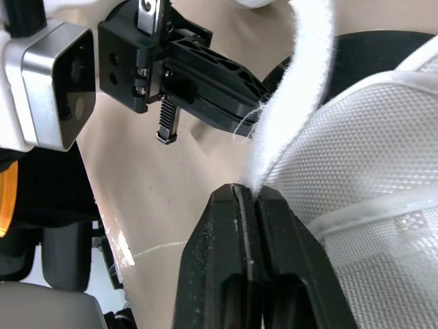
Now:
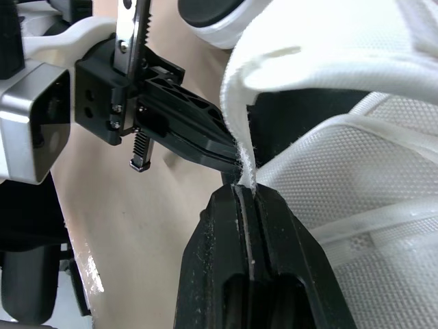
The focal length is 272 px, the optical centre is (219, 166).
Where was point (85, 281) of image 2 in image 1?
[116, 255]
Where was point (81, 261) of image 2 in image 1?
[111, 236]
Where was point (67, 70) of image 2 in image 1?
[90, 30]
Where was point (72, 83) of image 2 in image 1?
[95, 46]
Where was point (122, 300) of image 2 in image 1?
[153, 274]
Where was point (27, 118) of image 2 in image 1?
[50, 77]
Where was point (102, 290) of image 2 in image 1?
[132, 264]
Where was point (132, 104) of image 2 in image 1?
[158, 69]
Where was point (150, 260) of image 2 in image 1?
[179, 234]
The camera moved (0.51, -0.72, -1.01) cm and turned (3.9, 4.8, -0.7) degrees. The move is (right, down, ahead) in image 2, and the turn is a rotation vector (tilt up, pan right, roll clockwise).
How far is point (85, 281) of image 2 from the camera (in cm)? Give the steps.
In image 1: (116, 255)
Lens distortion: small
With the camera's turn undone = (116, 255) rotated by (-3.9, -4.8, 0.7) degrees = (85, 278)
Disparity in y = 278 − 281 = -3 px, too small to triangulate
Depth ≈ 25.0 cm
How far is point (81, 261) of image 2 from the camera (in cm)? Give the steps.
In image 1: (111, 236)
Lens distortion: small
With the camera's turn undone = (111, 236) rotated by (-3.9, -4.8, 0.7) degrees = (80, 258)
Disparity in y = 258 − 261 = -3 px, too small to triangulate
Depth ≈ 25.6 cm
